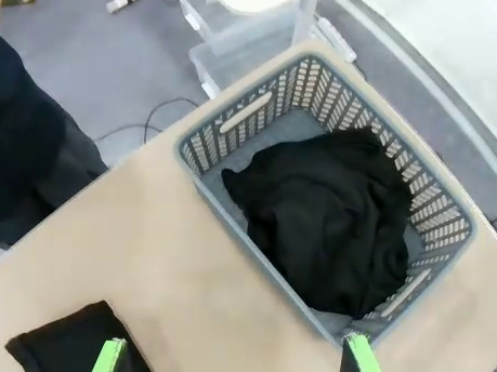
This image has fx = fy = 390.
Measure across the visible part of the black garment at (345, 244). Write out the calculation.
Actual size ~ 23.0 cm
Opposite edges: (293, 143), (376, 305)
Apparent size = sqrt((376 - 293)**2 + (305 - 143)**2) = 182 px
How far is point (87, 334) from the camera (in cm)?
43.2
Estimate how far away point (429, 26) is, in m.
1.399
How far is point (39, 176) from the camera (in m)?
0.644
